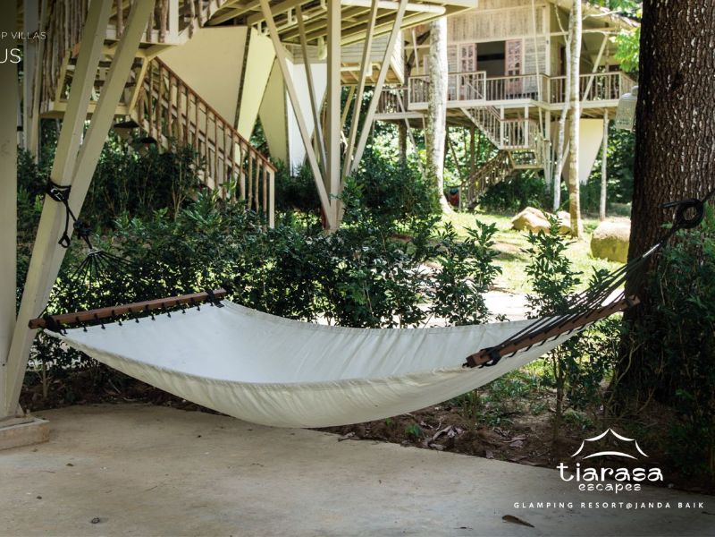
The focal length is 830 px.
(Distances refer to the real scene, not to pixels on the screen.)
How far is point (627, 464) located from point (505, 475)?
1.83 ft

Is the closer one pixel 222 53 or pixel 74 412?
pixel 74 412

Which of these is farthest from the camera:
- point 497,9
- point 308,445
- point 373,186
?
point 497,9

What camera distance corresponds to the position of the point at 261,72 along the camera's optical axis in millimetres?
14000

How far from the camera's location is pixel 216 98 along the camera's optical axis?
524 inches

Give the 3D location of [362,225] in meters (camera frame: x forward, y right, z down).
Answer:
(4.72, 0.03, -0.24)

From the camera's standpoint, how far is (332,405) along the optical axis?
3.06 m

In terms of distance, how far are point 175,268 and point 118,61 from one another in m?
1.56

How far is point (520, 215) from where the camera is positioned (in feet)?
49.9

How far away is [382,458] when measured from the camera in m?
3.96

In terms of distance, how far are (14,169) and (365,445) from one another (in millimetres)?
2199

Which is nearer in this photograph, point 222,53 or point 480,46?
point 222,53

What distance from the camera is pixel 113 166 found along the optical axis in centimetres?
1070

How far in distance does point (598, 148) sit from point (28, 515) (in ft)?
67.0

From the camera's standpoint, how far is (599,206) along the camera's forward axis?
70.1ft

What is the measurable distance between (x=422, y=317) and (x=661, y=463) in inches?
56.8

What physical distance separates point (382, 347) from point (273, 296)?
1.40 metres

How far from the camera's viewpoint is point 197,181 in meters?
10.6

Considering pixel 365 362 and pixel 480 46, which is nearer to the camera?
pixel 365 362

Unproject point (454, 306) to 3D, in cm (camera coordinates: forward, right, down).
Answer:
(447, 52, 20)

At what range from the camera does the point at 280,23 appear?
43.8 ft

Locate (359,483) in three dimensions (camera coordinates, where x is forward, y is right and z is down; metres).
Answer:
(3.59, 0.01, 0.92)

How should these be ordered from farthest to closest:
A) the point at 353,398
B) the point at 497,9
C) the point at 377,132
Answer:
the point at 377,132, the point at 497,9, the point at 353,398
